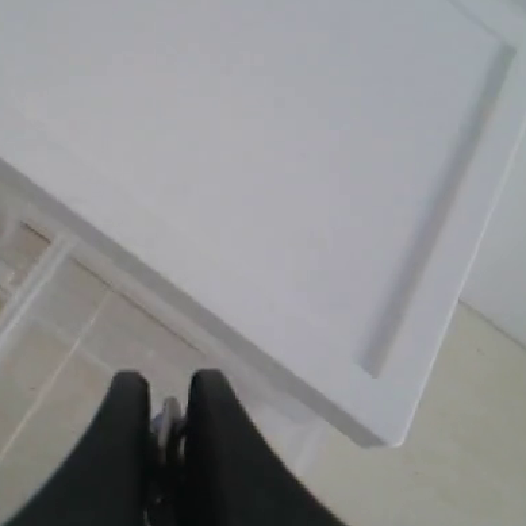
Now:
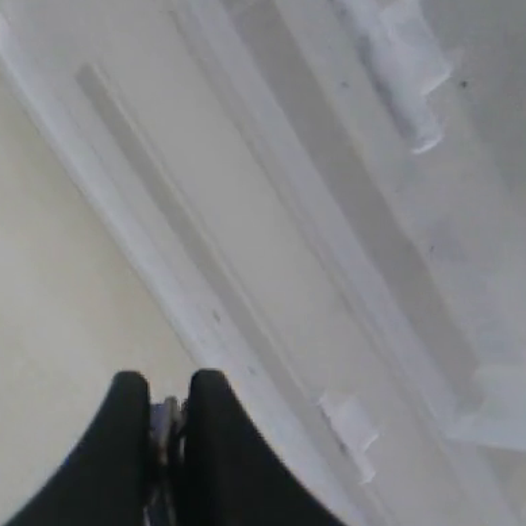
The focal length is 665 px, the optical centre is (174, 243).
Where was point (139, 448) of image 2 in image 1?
on the gripper
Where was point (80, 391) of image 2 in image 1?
out of view
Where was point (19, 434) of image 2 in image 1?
out of view
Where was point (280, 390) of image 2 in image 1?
[55, 299]
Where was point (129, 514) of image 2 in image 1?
on the gripper
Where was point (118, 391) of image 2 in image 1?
on the gripper
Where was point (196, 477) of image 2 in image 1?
on the gripper
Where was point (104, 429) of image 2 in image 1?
on the gripper
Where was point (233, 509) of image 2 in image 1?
on the gripper
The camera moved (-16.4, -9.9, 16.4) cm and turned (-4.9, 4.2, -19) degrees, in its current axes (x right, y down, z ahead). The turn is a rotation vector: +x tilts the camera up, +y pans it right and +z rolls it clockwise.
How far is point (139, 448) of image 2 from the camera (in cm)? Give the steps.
Match in image 1: it moves with the camera, so can't triangulate
Depth by eye ≈ 8.9 cm
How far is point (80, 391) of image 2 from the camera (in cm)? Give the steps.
Match in image 1: out of view, so can't triangulate
Depth by eye ≈ 26.3 cm
